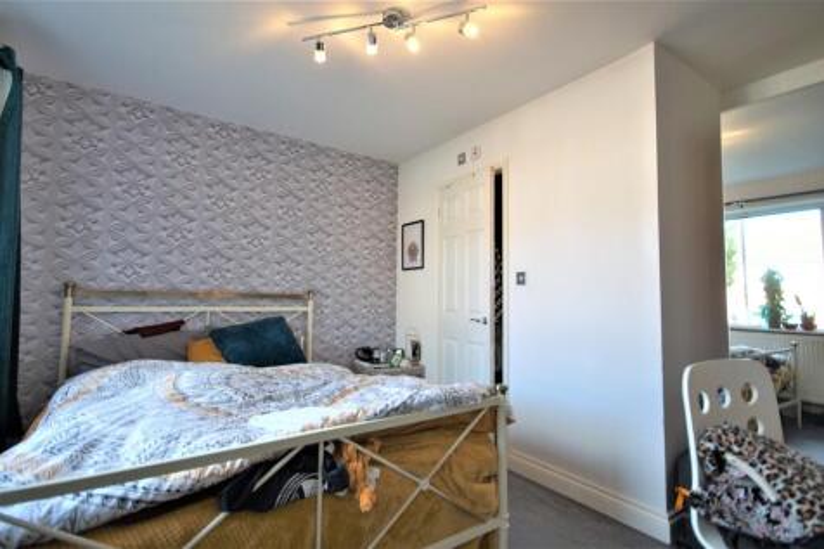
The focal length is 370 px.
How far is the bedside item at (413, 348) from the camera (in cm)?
309.2
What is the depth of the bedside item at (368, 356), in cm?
301.5
